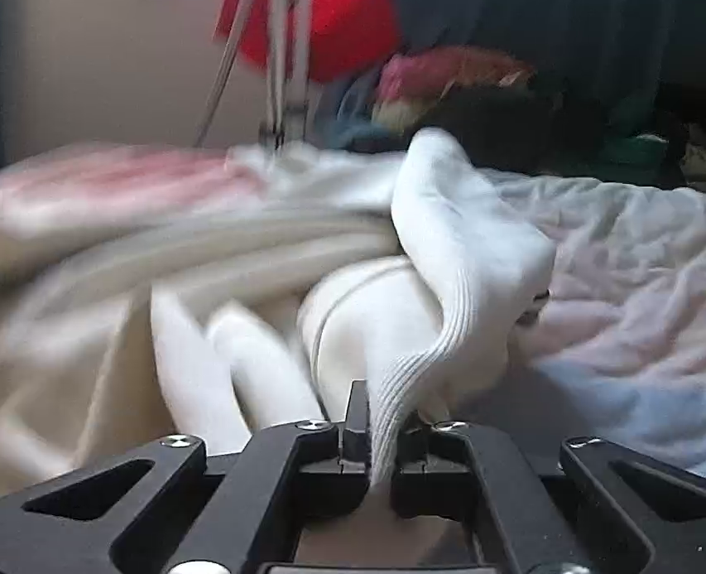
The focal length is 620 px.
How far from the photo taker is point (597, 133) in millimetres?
1244

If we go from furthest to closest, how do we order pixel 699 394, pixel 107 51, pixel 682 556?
pixel 107 51 > pixel 699 394 > pixel 682 556

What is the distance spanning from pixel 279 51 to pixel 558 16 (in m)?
0.883

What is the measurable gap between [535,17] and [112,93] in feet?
3.997

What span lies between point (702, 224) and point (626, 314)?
0.255 metres

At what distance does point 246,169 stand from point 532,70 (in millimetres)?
1155

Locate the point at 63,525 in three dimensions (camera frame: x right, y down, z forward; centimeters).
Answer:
(-3.7, 3.1, 6.9)

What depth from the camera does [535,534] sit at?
6.9 centimetres

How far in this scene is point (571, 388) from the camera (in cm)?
40.9

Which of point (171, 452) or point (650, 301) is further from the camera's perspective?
point (650, 301)

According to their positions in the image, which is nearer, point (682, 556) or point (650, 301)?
point (682, 556)

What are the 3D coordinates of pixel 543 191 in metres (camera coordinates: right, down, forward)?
(0.224, -0.111, 0.699)

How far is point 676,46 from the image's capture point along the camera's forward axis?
1.581 m

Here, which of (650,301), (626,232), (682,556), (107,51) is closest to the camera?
(682,556)

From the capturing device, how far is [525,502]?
77 millimetres

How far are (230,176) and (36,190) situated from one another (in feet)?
0.674

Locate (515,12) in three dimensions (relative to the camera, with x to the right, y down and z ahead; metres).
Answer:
(0.439, -0.747, 1.527)

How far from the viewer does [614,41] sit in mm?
1568

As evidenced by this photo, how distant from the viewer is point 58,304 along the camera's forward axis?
0.330 metres

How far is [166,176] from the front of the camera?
603mm

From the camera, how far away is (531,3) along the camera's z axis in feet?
4.966

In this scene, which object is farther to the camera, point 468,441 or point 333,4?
point 333,4

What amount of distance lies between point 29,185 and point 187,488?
59.2cm
